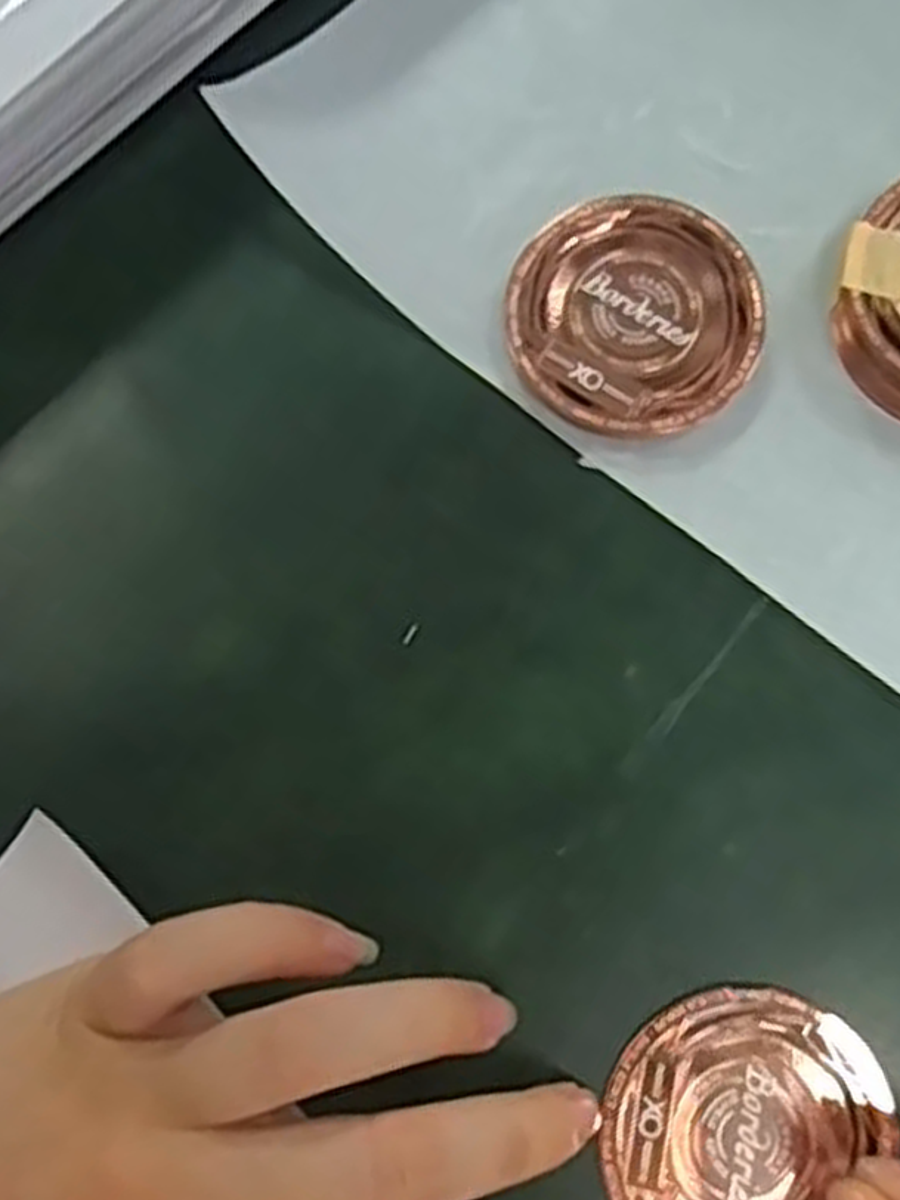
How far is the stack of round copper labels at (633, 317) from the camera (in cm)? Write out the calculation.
Endpoints: (503, 317), (765, 317)
Physical span: about 6.3 cm
Span in the image = 765 - 503 = 262 px
Focal length: about 1150 px
Distance = focal length * physical span / span in the image = 1150 * 6.3 / 262 = 27.7 cm
